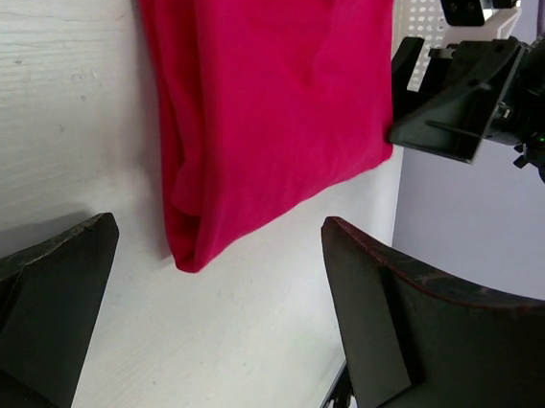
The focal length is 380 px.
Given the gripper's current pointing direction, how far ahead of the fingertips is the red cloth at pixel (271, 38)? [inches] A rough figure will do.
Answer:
That'd be 3 inches.
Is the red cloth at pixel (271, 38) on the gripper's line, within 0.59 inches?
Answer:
no
